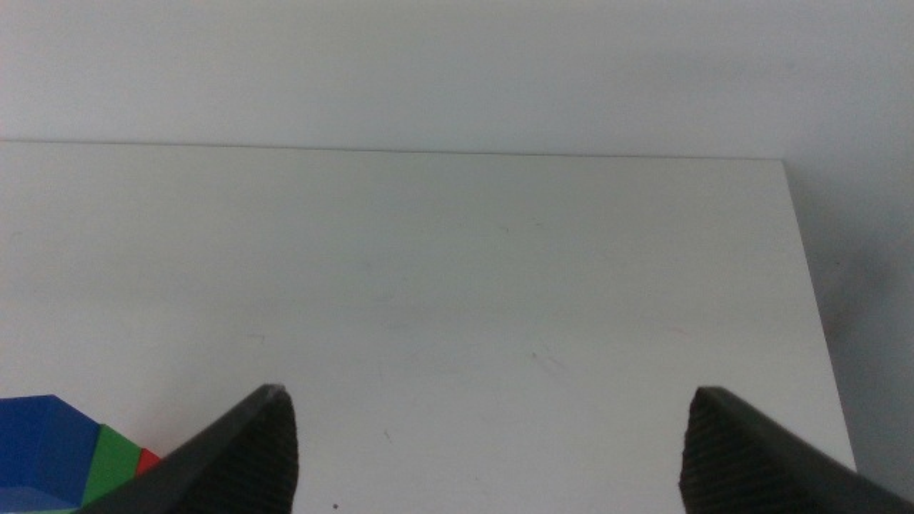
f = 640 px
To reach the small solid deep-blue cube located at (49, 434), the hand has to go left.
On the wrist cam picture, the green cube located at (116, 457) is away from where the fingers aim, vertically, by 7.7 in down.
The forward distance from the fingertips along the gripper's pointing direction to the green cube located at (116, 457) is 9.8 in.
